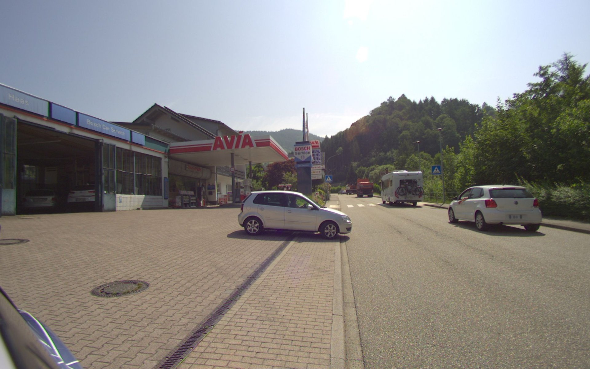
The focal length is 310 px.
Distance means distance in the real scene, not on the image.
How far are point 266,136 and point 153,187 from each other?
9289 mm

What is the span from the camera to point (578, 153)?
1311 cm

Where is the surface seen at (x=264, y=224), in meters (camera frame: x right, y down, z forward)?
(-0.83, 1.30, 9.88)

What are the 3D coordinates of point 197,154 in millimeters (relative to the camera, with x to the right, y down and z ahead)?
(-7167, -2165, 23701)

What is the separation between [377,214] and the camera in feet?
59.4

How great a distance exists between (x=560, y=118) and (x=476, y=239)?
31.5ft

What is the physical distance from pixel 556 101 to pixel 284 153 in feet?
61.8

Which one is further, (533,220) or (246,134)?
(246,134)

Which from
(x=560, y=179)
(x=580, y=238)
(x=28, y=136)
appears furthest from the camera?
(x=28, y=136)

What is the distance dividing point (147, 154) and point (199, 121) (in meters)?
13.2

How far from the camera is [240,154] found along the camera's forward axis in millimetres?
24596

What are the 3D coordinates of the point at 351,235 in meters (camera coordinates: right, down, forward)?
(2.14, 1.75, 10.68)

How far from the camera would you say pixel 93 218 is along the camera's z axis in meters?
12.6

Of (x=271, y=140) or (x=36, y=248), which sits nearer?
(x=36, y=248)

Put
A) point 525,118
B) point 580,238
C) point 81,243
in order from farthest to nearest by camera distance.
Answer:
point 525,118
point 580,238
point 81,243

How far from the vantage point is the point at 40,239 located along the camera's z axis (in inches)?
295

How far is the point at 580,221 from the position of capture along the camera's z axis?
10.5 metres

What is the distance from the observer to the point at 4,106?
38.7ft

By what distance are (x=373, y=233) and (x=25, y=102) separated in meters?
14.6

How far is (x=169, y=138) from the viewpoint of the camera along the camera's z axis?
26359 millimetres

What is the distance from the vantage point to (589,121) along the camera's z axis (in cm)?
1315

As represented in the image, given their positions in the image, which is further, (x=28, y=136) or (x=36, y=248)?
(x=28, y=136)

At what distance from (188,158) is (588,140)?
24.1m
